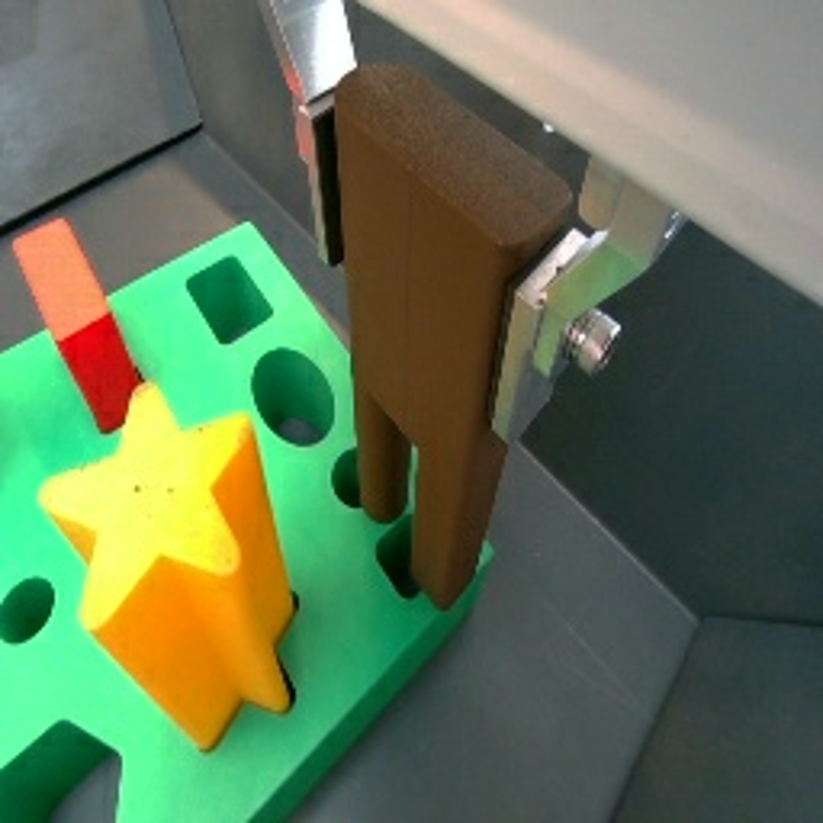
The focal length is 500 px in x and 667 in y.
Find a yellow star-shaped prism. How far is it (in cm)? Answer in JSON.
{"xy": [181, 548], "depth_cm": 12.1}
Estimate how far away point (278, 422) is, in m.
0.317
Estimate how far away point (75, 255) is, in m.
0.236
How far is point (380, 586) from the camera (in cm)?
22.4
